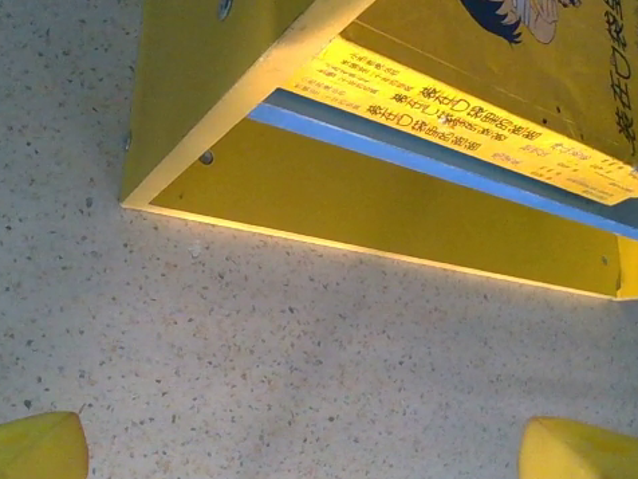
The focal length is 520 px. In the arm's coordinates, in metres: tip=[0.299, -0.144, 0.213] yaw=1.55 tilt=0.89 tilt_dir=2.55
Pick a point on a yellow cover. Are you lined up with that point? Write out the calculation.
Yellow cover: pixel (524, 50)
Where the gripper would land if lowered straight down: (77, 402)
Offset right in the picture ≈ 0.104 m
Offset up in the picture ≈ 0.127 m
Picture right, in the arm's axes = (cos(yaw), sin(yaw)) = (cos(1.55), sin(1.55)) = (0.021, 1.000)
Picture up, in the arm's axes = (-sin(yaw), cos(yaw)) = (-1.000, 0.021)
Move = offset right · picture right + offset up · picture up = 0.104 · (0.021, 1.000) + 0.127 · (-1.000, 0.021) = (-0.125, 0.107) m
New position = tip + move = (0.299, -0.144) + (-0.125, 0.107) = (0.174, -0.037) m
Distance to move = √((-0.125)² + 0.107²) = 0.165 m
Lined up (within 0.02 m)? 0.165 ≥ 0.02, so no
